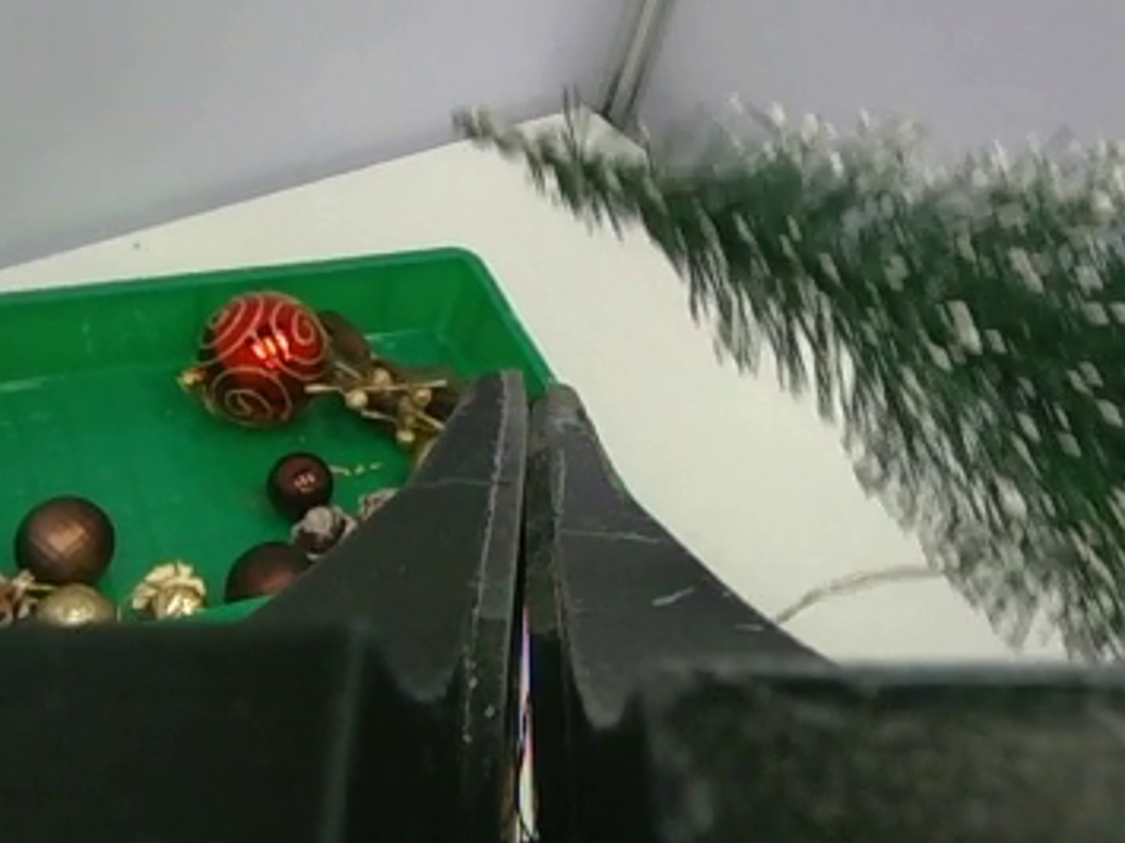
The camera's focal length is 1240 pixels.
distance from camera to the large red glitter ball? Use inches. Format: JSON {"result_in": 27.7}
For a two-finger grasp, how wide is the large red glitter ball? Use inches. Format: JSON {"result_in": 2.8}
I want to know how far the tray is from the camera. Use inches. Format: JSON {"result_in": 27.8}
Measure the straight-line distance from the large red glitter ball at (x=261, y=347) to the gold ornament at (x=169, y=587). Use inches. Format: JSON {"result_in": 5.8}
